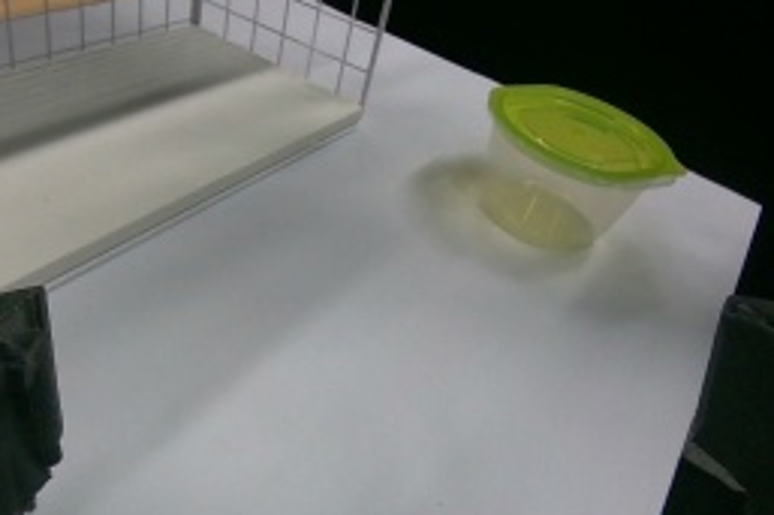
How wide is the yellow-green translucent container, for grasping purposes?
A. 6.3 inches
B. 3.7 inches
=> B.
